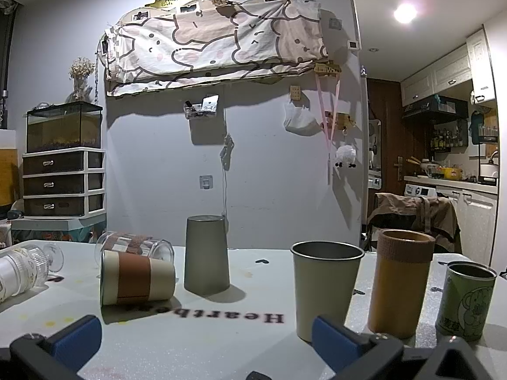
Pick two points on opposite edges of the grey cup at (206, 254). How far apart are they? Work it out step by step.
Physical size ≈ 6.5 cm
Edges: (185, 256), (227, 253)
Size in pixels = √((227 − 185)² + (256 − 253)²) = 42 px
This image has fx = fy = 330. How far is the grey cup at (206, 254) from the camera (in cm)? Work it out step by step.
Depth = focal length × physical size / size in pixels = 330 × 6.5 / 42 = 51.1 cm
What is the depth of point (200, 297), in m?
0.479
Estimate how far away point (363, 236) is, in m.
1.264
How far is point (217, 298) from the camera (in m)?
0.473
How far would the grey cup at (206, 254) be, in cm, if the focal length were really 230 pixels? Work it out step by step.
Depth = focal length × physical size / size in pixels = 230 × 6.5 / 42 = 35.6 cm
